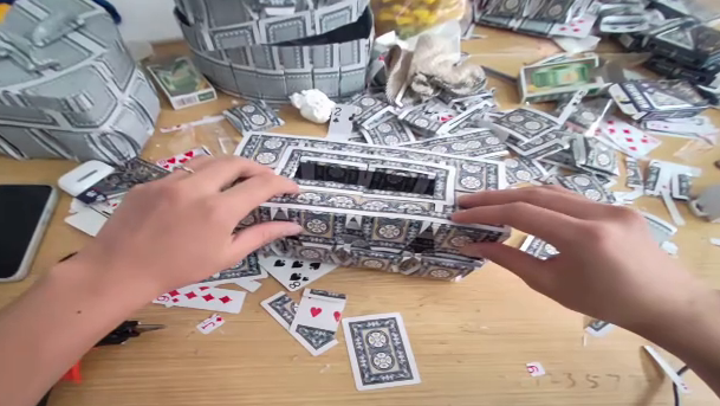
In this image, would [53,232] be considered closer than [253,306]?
No

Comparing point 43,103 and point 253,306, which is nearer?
point 253,306

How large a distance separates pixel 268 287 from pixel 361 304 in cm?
9.5

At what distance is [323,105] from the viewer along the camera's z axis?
20.02 inches

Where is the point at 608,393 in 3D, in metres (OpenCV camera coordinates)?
(0.219, 0.217, 0.294)

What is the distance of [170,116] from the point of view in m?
0.518

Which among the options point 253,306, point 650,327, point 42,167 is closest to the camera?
point 650,327

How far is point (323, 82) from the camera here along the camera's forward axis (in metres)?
0.532

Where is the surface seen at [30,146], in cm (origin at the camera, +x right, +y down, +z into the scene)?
(-37.5, -8.3, 43.3)

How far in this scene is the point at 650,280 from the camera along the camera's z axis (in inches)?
8.46

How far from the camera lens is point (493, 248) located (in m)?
0.278

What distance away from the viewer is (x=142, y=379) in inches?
10.34

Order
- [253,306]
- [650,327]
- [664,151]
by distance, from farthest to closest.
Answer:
[664,151] > [253,306] > [650,327]

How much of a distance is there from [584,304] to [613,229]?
62 mm

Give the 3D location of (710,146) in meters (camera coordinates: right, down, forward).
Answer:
(0.419, -0.076, 0.531)

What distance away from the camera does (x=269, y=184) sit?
0.838 feet

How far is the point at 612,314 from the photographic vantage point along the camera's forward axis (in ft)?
0.729

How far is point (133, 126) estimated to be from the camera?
441 millimetres

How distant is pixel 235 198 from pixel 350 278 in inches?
6.72

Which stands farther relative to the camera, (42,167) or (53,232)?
(42,167)

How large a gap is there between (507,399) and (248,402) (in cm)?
22.5

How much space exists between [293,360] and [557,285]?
22.2 cm

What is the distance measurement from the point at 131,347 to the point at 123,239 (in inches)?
6.66
